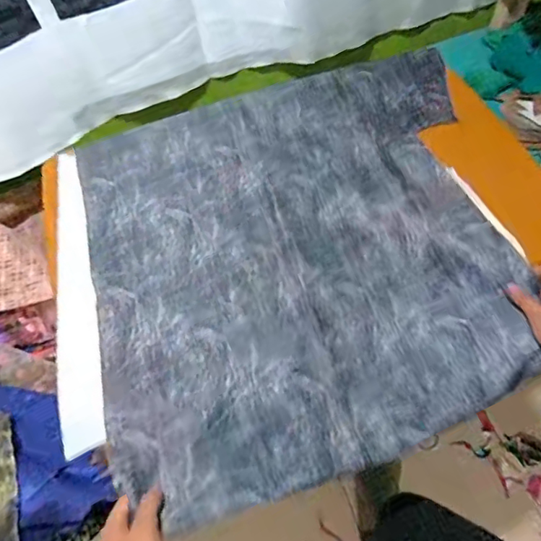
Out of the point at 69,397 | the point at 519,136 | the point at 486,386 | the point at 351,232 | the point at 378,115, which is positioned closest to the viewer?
the point at 486,386

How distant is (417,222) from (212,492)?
424 millimetres

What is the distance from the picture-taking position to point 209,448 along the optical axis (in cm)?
59.4

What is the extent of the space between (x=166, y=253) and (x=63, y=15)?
1.390 ft

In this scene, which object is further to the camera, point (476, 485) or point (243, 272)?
point (476, 485)

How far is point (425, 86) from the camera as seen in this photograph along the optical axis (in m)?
0.87

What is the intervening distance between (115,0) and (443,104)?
58.3 centimetres

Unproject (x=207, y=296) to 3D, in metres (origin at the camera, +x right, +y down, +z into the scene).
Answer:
(-0.083, 0.031, 0.699)

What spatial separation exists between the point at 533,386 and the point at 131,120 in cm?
116.6

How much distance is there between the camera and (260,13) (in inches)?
37.44

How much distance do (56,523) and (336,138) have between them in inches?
28.90

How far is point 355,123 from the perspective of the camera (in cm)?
83.2

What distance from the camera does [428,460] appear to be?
50.33 inches

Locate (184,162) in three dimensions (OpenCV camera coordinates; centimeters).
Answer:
(-13.9, -17.8, 81.5)

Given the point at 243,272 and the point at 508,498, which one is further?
the point at 508,498

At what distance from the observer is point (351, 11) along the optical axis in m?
0.98

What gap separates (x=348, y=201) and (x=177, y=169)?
11.05 inches

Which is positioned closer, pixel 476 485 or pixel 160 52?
pixel 160 52

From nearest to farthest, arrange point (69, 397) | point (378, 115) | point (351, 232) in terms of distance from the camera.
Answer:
point (69, 397), point (351, 232), point (378, 115)

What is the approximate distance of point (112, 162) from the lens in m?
0.83

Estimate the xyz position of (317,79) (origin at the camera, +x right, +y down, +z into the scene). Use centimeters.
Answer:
(8.7, -35.7, 89.5)

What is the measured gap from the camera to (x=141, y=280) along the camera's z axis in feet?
2.35

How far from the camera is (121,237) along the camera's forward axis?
2.480ft
